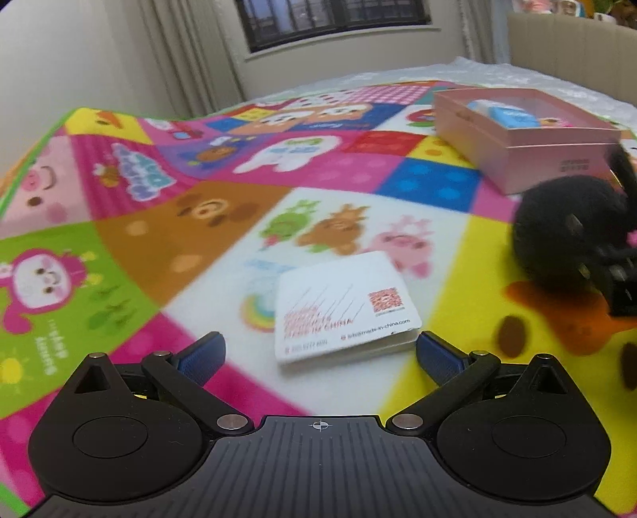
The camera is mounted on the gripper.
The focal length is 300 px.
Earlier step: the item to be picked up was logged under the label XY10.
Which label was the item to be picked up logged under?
It was logged under the label XY10.
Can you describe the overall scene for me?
A black gripper reaches over a bright, patchwork-style mat covered in cartoon animals. A small white item with printed text and a square code lies ahead of the gripper, with an open box and a fuzzy black item to the right. Behind them are pale walls, a curtain and a window with bars.
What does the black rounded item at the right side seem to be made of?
Soft, fuzzy plush fabric
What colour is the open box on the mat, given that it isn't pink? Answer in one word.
Pink.
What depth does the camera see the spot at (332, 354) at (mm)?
About 161 millimetres
